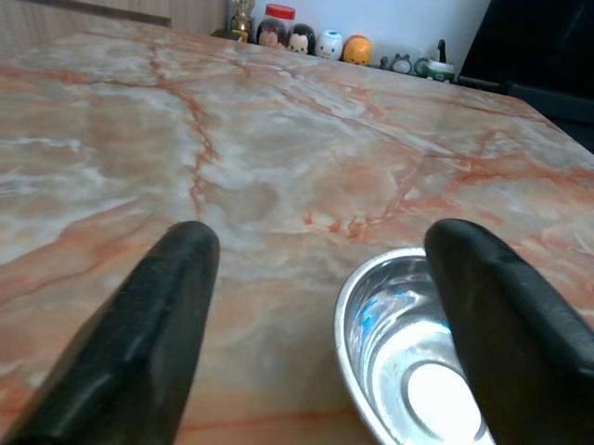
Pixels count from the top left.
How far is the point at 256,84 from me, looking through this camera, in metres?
Approximately 0.581m.

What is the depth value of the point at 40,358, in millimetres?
That's 193mm.

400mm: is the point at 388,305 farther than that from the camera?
no

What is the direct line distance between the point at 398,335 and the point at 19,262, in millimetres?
Around 244mm.

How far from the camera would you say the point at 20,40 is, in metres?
0.921m or so.

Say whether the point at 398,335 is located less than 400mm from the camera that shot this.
yes

